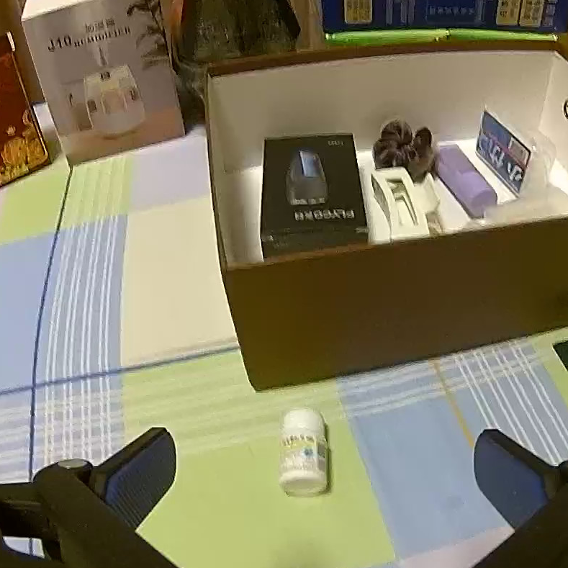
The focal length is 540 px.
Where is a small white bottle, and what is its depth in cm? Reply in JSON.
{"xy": [304, 451], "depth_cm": 29.9}
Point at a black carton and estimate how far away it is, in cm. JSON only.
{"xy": [313, 197], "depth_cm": 40.7}
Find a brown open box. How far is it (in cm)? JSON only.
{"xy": [445, 309], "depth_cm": 32.5}
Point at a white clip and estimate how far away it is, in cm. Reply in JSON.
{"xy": [398, 204], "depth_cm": 45.6}
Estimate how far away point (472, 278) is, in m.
0.307
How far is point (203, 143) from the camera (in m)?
0.541
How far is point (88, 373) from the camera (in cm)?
36.6
